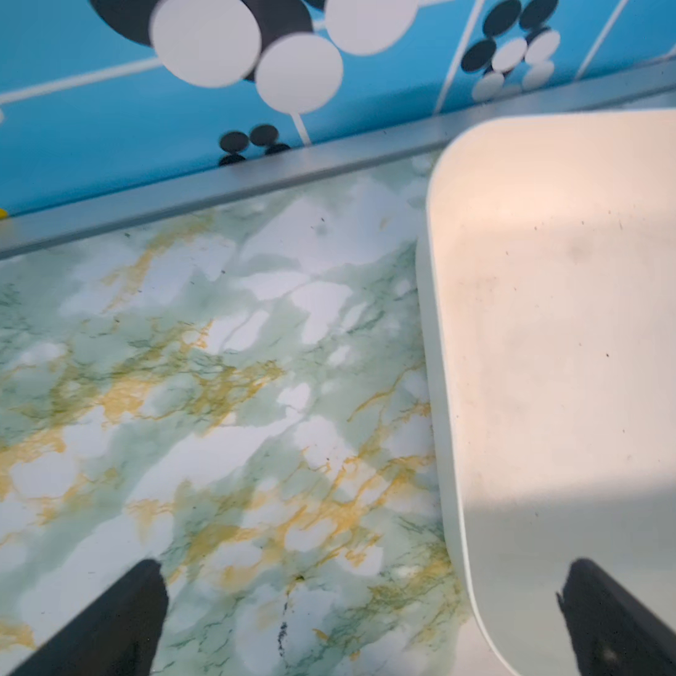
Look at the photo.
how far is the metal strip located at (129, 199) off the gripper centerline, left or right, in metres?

left by 0.154 metres

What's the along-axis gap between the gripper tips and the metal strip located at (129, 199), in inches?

approximately 9.1 inches

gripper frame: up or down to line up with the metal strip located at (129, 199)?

up

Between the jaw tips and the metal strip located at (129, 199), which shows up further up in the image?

the metal strip located at (129, 199)

